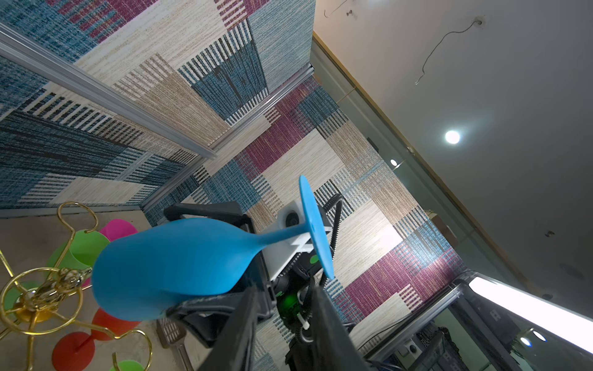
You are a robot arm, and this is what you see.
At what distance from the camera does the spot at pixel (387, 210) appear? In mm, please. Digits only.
845
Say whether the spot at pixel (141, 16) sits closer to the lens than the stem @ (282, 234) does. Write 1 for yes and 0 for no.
0
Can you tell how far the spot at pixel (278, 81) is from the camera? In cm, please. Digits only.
86.6
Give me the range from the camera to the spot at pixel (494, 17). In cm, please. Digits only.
128.2
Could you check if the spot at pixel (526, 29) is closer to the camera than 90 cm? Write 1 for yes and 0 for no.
0
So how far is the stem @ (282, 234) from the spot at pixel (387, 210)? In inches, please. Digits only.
32.2
